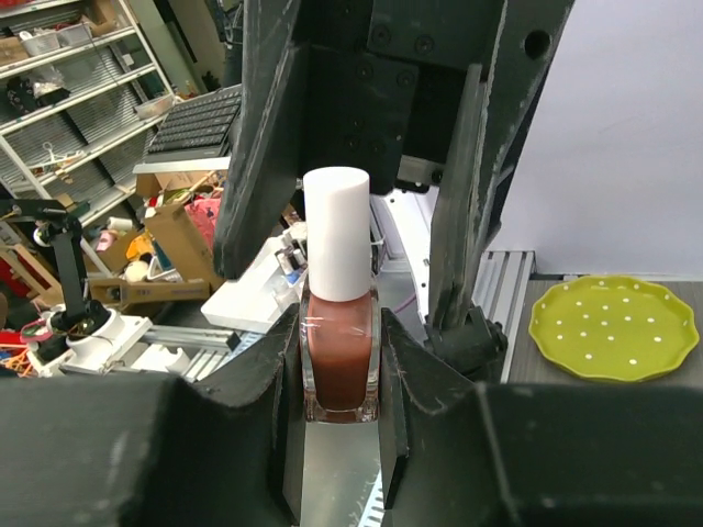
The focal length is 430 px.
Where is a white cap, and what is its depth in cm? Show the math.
Location: (337, 213)
Edge pixels: (335, 167), (340, 300)
Size in the image = sqrt((340 - 335)^2 + (300 - 167)^2) = 133 px
Physical size ≈ 3.3 cm
Distance from the camera = focal length * physical size / size in the image = 430 * 3.3 / 133 = 10.7 cm
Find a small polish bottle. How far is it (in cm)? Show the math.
Location: (341, 312)
Edge pixels: (339, 167), (339, 422)
Size in the image = 422 - 167 = 255 px
Physical size ≈ 6.7 cm
Distance from the camera = focal length * physical size / size in the image = 430 * 6.7 / 255 = 11.3 cm
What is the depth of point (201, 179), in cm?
297.7
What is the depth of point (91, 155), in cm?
326.5
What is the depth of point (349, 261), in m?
0.105
